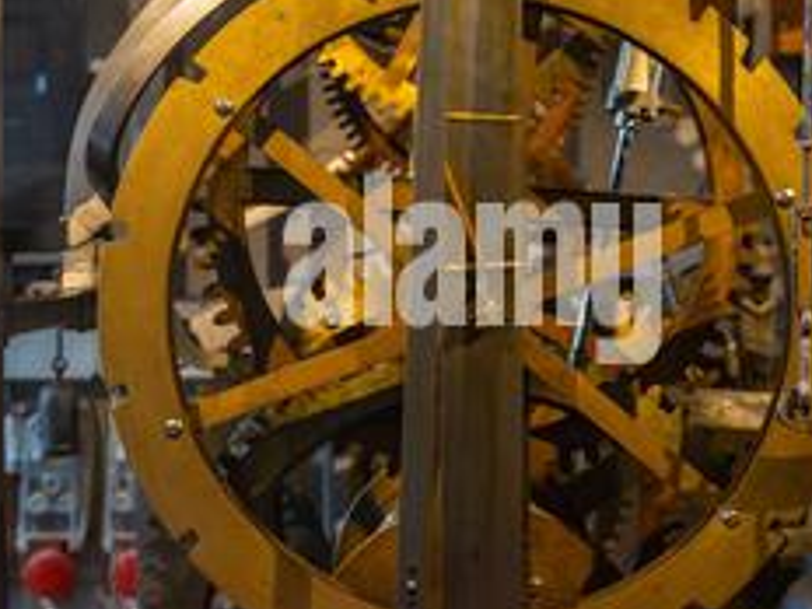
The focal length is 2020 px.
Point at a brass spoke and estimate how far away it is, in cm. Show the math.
Pixel: (299, 379)
Opposite edges: (197, 418), (400, 337)
Span in the image = sqrt((400 - 197)^2 + (418 - 337)^2) = 219 px
Real span ≈ 25.7 cm
Distance = focal length * real span / span in the image = 2020 * 25.7 / 219 = 237.1 cm
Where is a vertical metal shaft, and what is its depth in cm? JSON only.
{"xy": [484, 369], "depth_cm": 221.7}
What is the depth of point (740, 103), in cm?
237.7
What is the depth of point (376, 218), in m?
2.451
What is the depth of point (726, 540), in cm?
238.1
